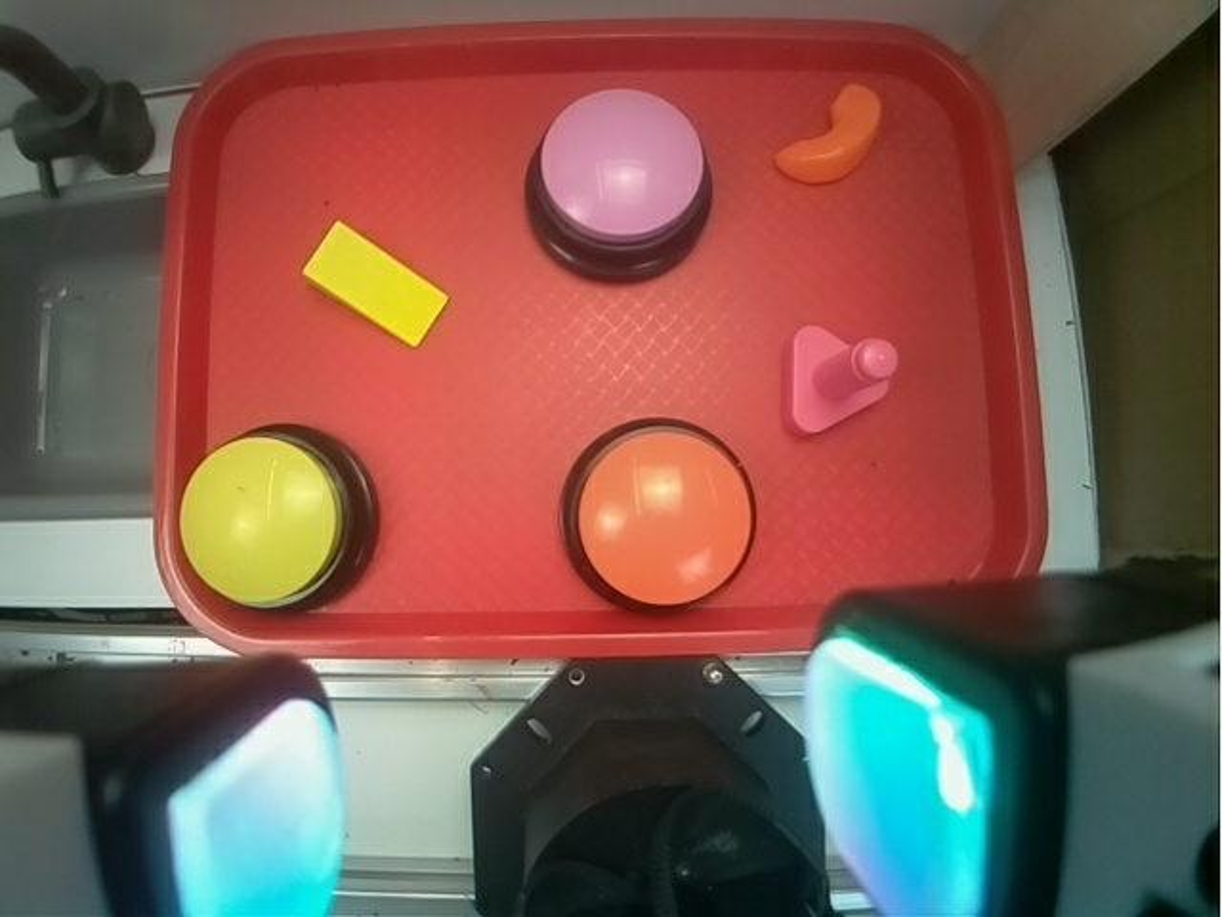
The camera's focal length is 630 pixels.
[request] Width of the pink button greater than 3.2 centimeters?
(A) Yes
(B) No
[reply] A
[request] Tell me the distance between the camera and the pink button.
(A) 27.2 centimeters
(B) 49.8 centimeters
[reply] A
